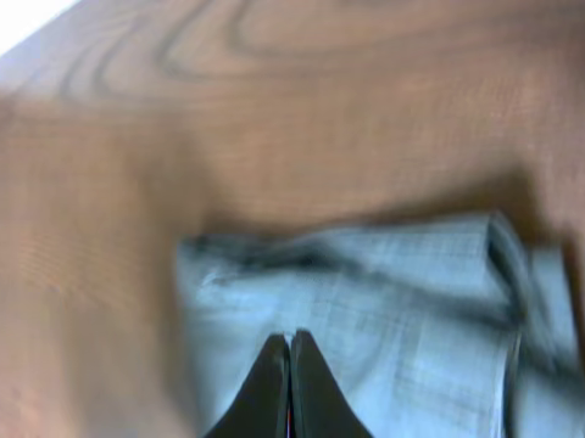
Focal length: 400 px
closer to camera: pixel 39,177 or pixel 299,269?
pixel 299,269
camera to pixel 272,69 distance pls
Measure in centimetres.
26.5 cm from the camera.
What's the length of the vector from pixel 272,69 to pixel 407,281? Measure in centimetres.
They're about 16.3 cm apart.
